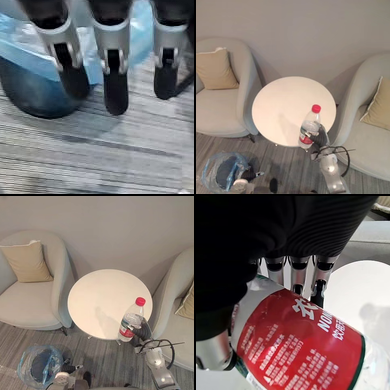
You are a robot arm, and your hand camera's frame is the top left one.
Compared with the surface at x=104, y=34, the surface at x=139, y=129 is farther from the lens by 49.8cm.
Seen from the camera, the surface at x=44, y=7 lies at a depth of 10.8cm.
The distance from the camera to the surface at x=121, y=150 exceeds that to the surface at x=40, y=15 by 48.6cm.
The z-distance from the camera to the surface at x=121, y=71 is 15.4cm.
